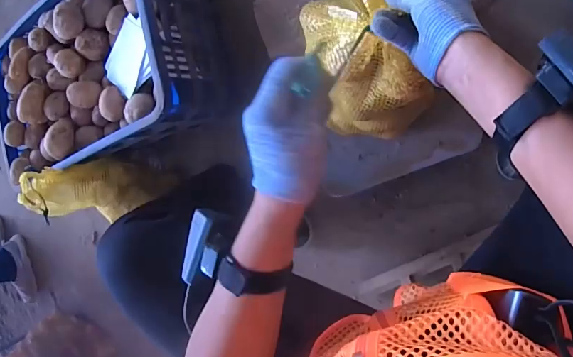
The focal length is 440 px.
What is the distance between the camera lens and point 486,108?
1.039 ft

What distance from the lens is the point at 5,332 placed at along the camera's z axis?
4.988 feet

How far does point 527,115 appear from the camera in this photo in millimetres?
284

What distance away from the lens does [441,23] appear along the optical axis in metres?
0.322

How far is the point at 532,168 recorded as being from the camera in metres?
0.297

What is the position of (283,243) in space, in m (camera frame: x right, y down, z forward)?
(-0.003, 0.057, 0.383)

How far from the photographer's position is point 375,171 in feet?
2.388

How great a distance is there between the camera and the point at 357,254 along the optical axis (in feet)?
2.863

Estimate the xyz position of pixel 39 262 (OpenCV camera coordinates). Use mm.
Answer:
(-862, 263, 1322)

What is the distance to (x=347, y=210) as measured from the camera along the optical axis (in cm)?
86.2

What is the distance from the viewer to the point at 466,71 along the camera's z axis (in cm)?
32.0
